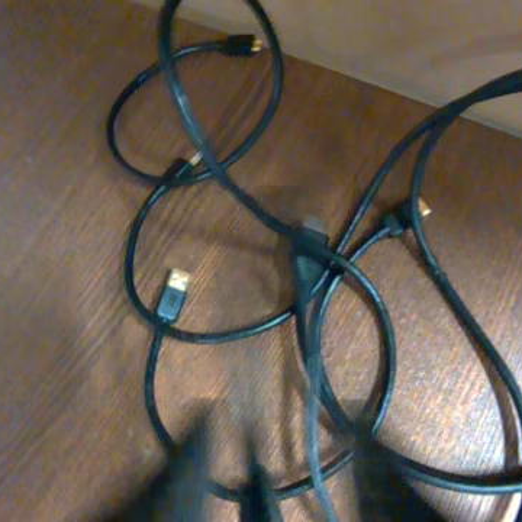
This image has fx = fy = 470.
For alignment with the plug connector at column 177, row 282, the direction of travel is left.
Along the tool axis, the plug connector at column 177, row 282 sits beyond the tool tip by 18.5 cm.
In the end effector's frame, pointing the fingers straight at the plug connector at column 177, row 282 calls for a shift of 6.5 cm left and 6.2 cm down.
